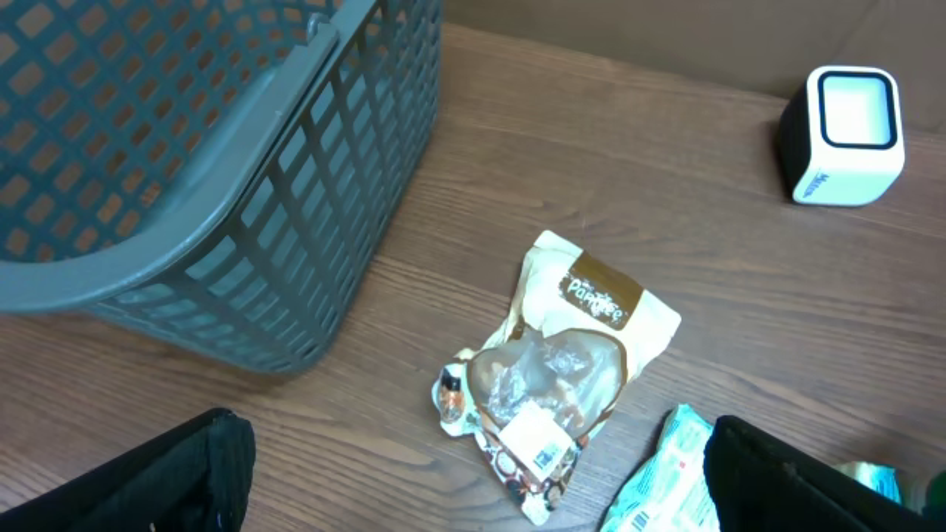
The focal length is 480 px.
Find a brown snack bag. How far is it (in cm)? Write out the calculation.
Position in the image: (526, 392)
Endpoints: (490, 337), (607, 418)
Apparent size = √((607 − 490)² + (418 − 337)²) = 142 px
Actual size ≈ 12.2 cm
Depth = focal length × actual size ÷ apparent size = 480 × 12.2 ÷ 142 = 41.2 cm
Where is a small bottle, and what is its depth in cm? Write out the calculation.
Position in the image: (451, 405)
Endpoints: (451, 376), (451, 421)
Apparent size = 421 − 376 = 45 px
Actual size ≈ 3.6 cm
Depth = focal length × actual size ÷ apparent size = 480 × 3.6 ÷ 45 = 38.4 cm
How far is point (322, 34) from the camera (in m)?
0.255
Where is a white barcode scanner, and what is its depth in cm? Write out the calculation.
Position in the image: (843, 149)
Endpoints: (841, 67), (841, 204)
Apparent size = 204 − 67 = 137 px
Actual size ≈ 14.0 cm
Depth = focal length × actual size ÷ apparent size = 480 × 14.0 ÷ 137 = 49.1 cm
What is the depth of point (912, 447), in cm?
40.0
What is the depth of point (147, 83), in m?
0.448
